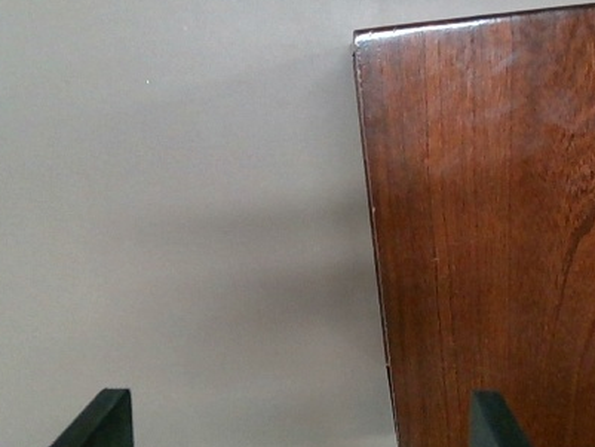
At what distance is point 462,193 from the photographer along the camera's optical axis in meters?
0.362

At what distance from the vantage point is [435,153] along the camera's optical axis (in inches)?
14.03

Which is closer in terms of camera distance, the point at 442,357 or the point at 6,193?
the point at 442,357

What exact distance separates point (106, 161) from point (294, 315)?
9.82 inches

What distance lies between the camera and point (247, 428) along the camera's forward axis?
25.80 inches

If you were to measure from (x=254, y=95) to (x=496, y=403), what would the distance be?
46.6 centimetres

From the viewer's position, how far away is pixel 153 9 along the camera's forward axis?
0.548 meters

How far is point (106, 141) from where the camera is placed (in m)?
0.584

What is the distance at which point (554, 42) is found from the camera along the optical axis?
1.095ft

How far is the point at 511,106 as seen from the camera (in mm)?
345

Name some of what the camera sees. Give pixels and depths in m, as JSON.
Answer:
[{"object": "box", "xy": [572, 239], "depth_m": 0.365}]

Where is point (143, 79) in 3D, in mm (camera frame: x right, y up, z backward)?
(-150, 141, -566)

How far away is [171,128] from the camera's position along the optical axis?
1.889 feet

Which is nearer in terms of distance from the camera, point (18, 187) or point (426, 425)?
point (426, 425)

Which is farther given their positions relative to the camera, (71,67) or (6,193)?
(6,193)

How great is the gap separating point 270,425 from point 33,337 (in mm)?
273

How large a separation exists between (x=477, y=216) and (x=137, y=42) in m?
0.373

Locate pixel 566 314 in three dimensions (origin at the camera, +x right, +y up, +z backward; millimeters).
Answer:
(181, -61, -379)
